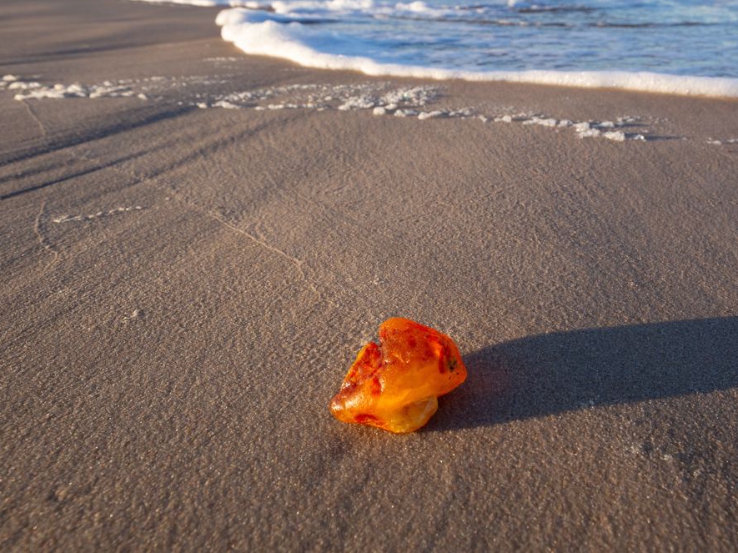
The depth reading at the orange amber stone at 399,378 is 292 millimetres.
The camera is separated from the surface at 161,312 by 373 millimetres.
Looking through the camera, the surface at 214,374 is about 329 millimetres away.
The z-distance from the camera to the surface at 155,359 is 338 millimetres.
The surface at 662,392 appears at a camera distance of 320 millimetres.
